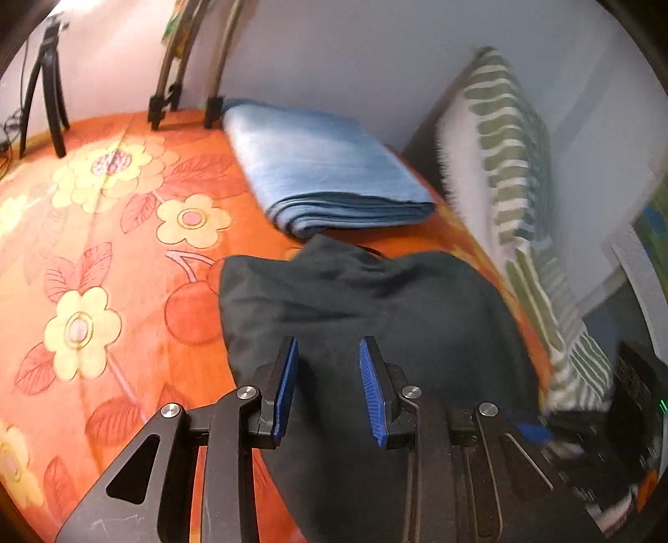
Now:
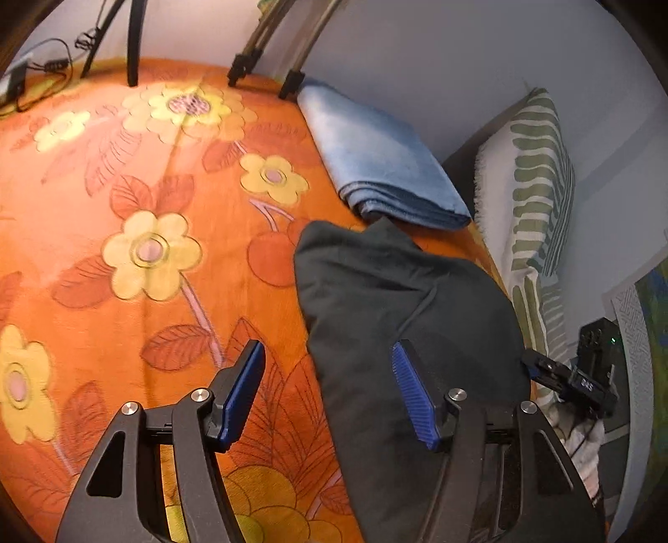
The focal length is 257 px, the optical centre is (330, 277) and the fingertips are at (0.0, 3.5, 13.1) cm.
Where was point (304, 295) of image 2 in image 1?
[232, 344]
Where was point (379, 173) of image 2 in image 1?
[312, 182]
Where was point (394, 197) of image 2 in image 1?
[334, 205]
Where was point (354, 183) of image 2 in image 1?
[280, 202]
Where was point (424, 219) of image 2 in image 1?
[380, 219]
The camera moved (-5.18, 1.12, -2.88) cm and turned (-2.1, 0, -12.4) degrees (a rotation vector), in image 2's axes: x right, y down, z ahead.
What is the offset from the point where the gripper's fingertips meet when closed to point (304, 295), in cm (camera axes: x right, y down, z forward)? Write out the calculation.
Same point in image 1: (232, 344)
Lens distortion: too large to triangulate
Estimated depth ≈ 16.7 cm
Right of the camera = (x − centre x) × depth / focal length = (304 − 330) × 16.7 / 257 = -1.7 cm
Down from the camera = (y − centre y) × depth / focal length = (295 − 277) × 16.7 / 257 = 1.2 cm
Offset = (right, down, depth) − fingertips = (-1.7, 1.2, 16.7) − (0.0, 3.5, 13.1) = (-1.7, -2.3, 3.6) cm
Between the fingers? no
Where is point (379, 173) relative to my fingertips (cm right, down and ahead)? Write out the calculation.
Same point in image 1: (312, 182)
Lens distortion: too large to triangulate
Estimated depth ≈ 26.5 cm
Right of the camera ≈ 5.4 cm
Down from the camera ≈ -11.6 cm
Offset = (right, down, depth) − fingertips = (5.4, -11.6, 26.5) − (0.0, 3.5, 13.1) = (5.4, -15.1, 13.4) cm
Between the fingers? no
